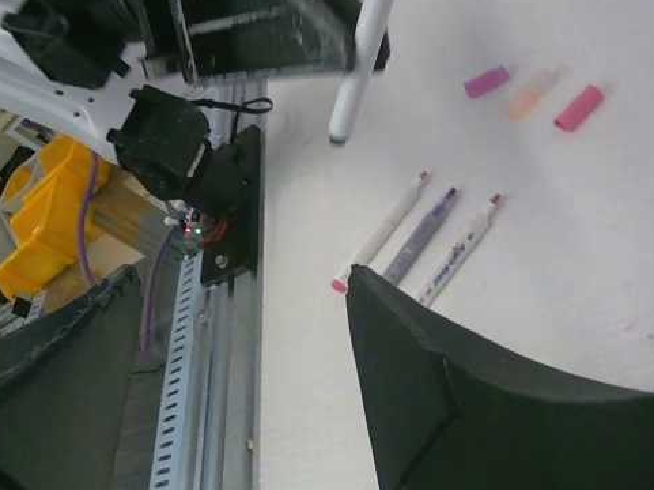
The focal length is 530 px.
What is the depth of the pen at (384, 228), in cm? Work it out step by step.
True span ≈ 11.1 cm
Edges: (336, 290), (427, 175)
Span in the image = √((427 − 336)² + (290 − 175)²) = 147 px
Depth = focal length × true span ÷ span in the image = 530 × 11.1 ÷ 147 = 40.0 cm
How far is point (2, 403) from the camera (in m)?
0.065
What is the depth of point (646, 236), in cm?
27.5
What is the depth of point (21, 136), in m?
2.304
